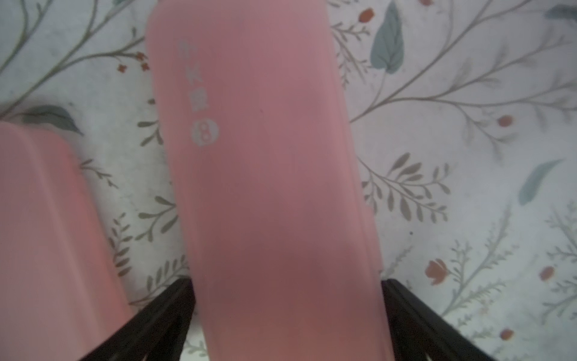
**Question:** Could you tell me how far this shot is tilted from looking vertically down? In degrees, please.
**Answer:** 3

